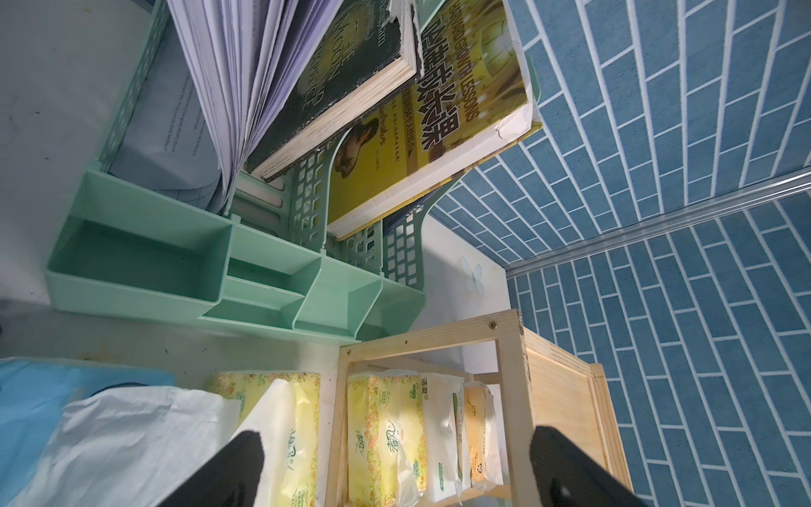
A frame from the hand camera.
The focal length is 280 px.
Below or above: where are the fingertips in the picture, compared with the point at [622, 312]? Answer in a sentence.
In the picture, the fingertips are below the point at [622, 312].

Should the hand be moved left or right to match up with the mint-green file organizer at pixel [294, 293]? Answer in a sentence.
To reach the mint-green file organizer at pixel [294, 293], the hand has to go left.

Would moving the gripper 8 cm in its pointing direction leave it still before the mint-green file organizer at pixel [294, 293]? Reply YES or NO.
YES.

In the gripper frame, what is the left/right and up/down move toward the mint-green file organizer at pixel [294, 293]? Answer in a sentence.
The alignment correction needed for the mint-green file organizer at pixel [294, 293] in the gripper's frame is 9.9 cm left and 5.3 cm down.

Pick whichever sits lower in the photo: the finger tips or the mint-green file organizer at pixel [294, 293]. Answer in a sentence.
The finger tips are lower in the photo.

